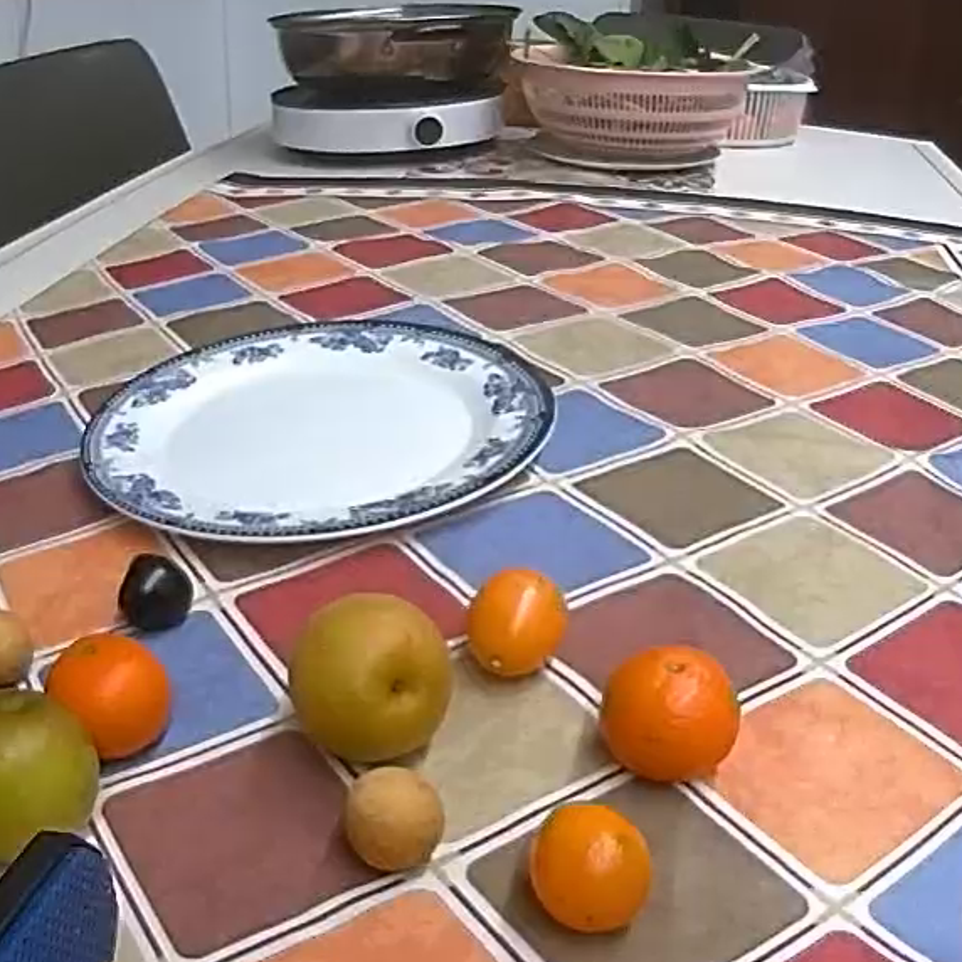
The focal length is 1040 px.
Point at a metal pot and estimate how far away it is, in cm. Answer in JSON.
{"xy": [421, 44], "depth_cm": 89.4}
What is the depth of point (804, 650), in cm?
34.9
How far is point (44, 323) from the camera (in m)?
0.609
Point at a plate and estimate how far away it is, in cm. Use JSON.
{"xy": [318, 431], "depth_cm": 47.5}
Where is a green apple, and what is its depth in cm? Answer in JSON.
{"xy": [9, 757], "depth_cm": 23.6}
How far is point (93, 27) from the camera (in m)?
1.521
